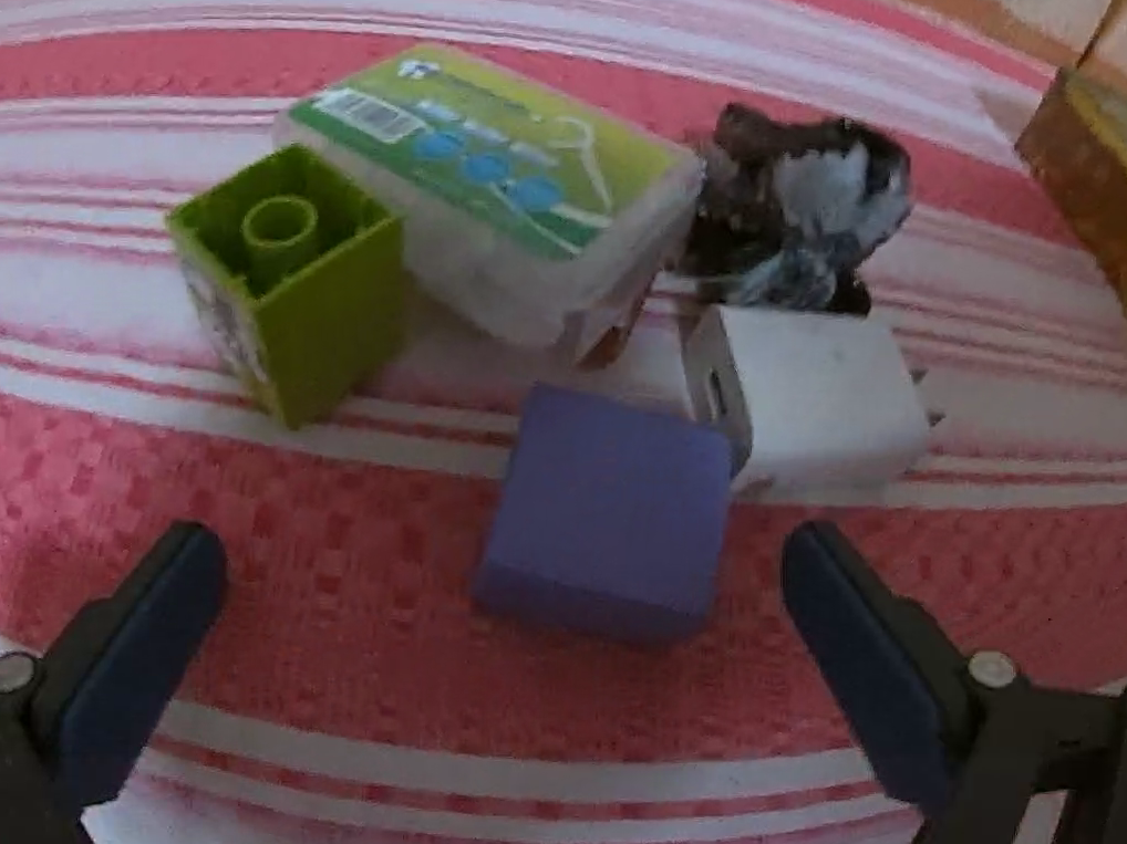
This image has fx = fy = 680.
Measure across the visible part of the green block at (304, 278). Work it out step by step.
Actual size: about 4.7 cm
Opposite edges: (243, 169), (361, 380)
Size in pixels = sqrt((361 - 243)^2 + (380 - 169)^2) = 242 px
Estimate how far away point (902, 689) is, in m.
0.06
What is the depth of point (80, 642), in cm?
6.8
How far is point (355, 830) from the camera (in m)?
0.09
